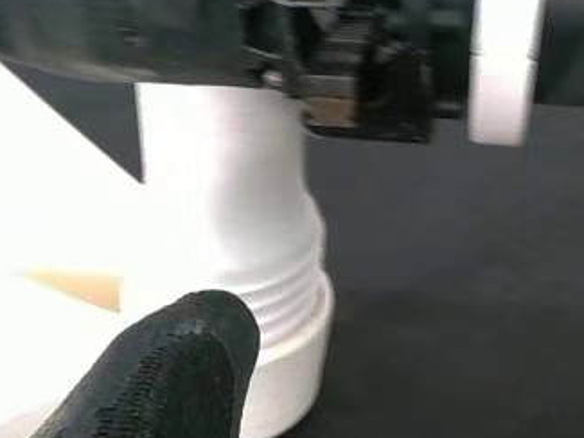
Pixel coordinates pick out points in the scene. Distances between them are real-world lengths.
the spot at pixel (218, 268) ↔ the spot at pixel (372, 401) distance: 8.4 centimeters.
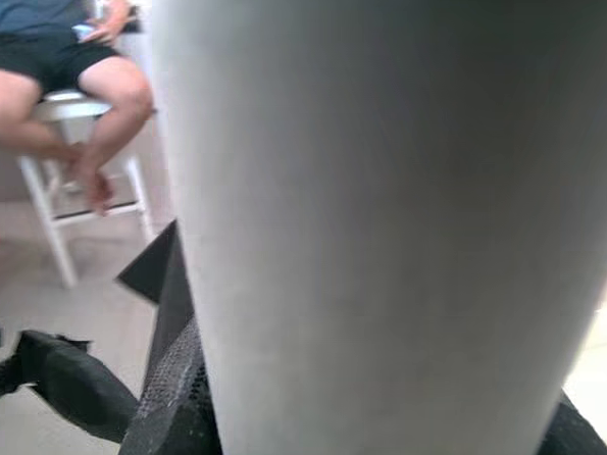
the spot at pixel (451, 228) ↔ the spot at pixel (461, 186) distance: 0.5 centimeters.
